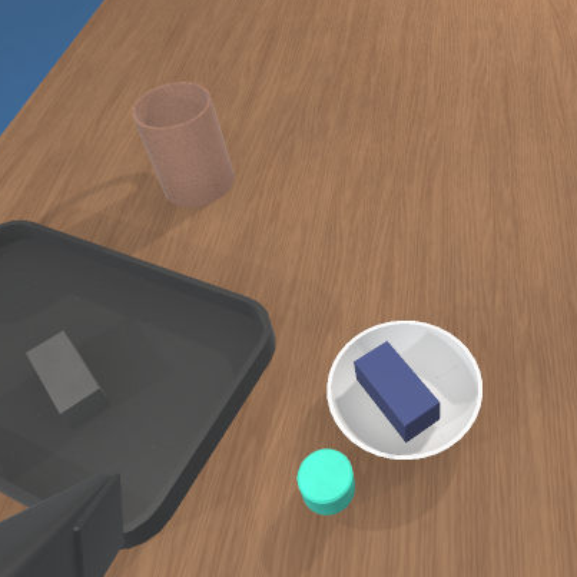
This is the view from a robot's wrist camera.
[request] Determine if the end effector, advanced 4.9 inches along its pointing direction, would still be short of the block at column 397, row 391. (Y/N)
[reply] Y.
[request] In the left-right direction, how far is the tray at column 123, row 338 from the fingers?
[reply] Left by 8 inches.
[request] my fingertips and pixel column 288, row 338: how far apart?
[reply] About 15 inches.
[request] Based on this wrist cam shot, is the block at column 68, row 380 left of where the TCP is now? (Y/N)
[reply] Y.
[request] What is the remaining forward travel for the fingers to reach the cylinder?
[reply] About 10 inches.
